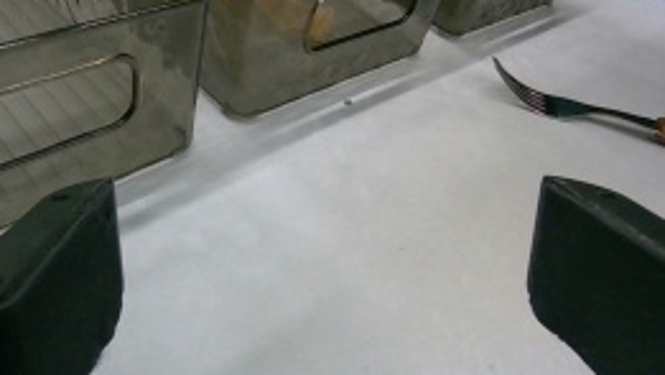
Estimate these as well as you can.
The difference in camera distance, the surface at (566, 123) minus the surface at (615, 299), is ten inches.
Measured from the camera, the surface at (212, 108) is eleven inches away.
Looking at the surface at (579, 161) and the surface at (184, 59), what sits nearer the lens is the surface at (184, 59).
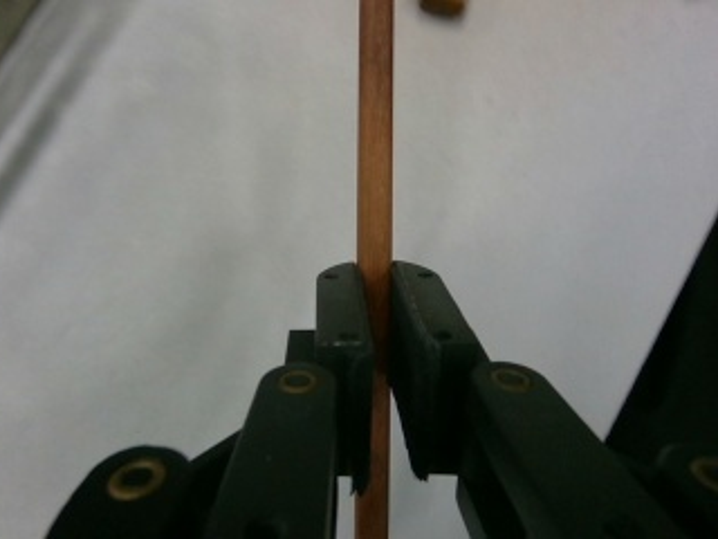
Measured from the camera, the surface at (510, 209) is seven inches away.
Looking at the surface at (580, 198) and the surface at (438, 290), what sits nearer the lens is the surface at (438, 290).
